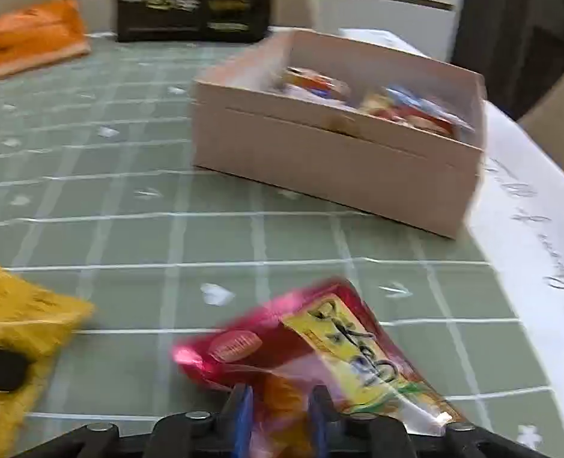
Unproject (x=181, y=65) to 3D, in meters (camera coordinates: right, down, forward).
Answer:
(-0.123, -0.206, 0.521)

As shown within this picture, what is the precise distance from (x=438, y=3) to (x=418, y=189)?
4.287 feet

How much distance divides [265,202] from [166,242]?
7.4cm

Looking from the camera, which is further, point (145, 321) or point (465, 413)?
point (145, 321)

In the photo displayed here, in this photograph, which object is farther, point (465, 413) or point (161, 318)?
point (161, 318)

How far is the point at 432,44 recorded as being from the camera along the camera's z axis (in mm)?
1360

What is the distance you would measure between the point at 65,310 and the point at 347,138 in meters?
0.19

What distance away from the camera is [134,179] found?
1.045ft

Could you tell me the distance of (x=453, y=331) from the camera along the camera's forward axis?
0.23m

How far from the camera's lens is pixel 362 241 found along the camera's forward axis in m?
0.28

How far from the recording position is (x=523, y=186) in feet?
1.16

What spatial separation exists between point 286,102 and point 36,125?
10.57 inches

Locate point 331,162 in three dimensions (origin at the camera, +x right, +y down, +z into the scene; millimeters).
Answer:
(32, -44, 291)

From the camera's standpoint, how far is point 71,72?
1.673 feet

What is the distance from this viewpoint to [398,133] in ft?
0.86

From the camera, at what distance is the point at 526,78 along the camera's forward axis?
1996 millimetres

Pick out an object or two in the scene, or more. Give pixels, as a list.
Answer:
- red packet (315,346)
